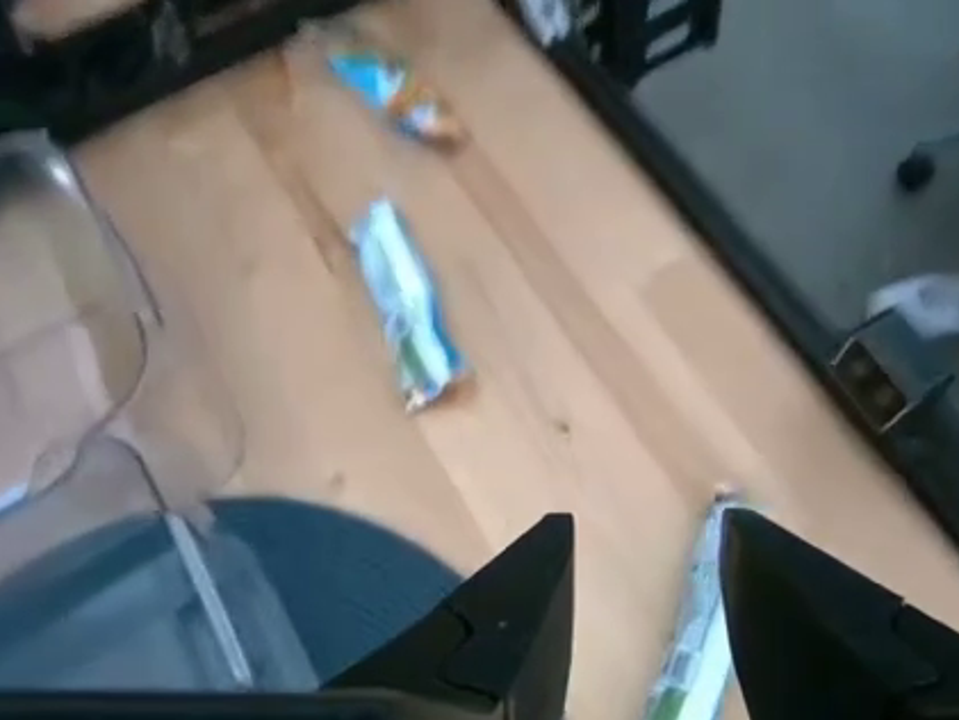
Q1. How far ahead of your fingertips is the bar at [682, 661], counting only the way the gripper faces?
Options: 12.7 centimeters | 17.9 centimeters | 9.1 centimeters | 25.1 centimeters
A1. 17.9 centimeters

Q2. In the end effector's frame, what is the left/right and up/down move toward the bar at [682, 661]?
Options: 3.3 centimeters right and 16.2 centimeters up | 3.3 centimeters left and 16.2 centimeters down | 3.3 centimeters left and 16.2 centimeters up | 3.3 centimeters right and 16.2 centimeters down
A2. 3.3 centimeters right and 16.2 centimeters down

